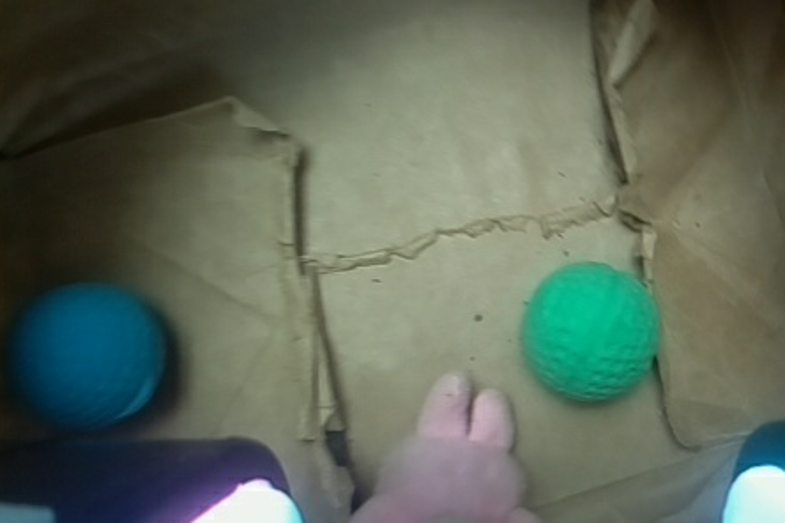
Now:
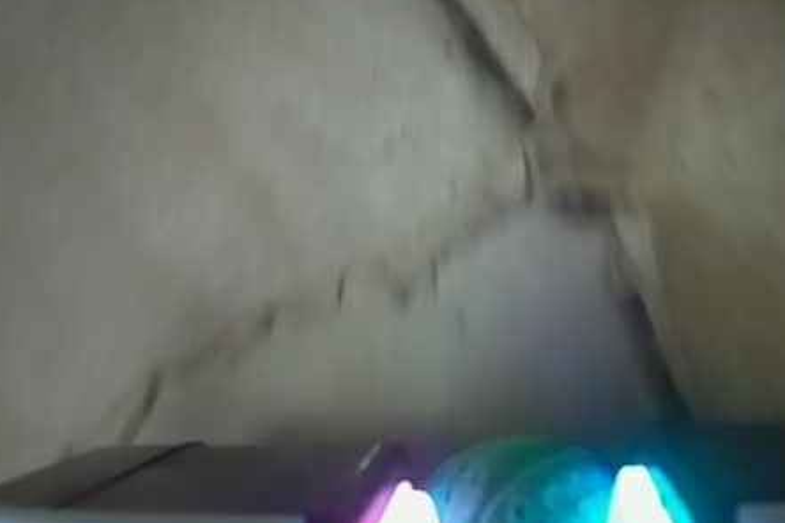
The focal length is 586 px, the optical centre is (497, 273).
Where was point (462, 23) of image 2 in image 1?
[607, 134]
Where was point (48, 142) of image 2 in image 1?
[426, 121]
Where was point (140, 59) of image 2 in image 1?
[475, 102]
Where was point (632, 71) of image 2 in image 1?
[668, 176]
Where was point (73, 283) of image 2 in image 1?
[417, 181]
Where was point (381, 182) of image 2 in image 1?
[554, 185]
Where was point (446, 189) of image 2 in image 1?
[579, 197]
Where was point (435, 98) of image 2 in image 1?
[587, 159]
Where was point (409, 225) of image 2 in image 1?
[559, 206]
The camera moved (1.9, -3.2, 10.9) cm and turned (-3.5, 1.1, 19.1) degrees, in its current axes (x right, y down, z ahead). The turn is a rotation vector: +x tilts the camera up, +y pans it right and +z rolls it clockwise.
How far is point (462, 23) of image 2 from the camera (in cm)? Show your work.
In image 1: (607, 134)
Lens distortion: small
With the camera's turn undone = (607, 134) rotated by (3.5, -1.1, -19.1) degrees = (539, 69)
Disparity in x = 539 - 462 = 77 px
Pixels from centre = 539 - 497 = 42 px
Depth = (focal length * move right - pixels from centre * move ahead) / disparity = (586 * 1.9 - 42 * 10.9) / 77 = (1113.4 - 457.8) / 77 = 655.6 / 77 = 8.5 cm
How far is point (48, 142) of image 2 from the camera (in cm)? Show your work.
In image 1: (426, 121)
Lens distortion: too large to triangulate
Depth ~ 7.7 cm
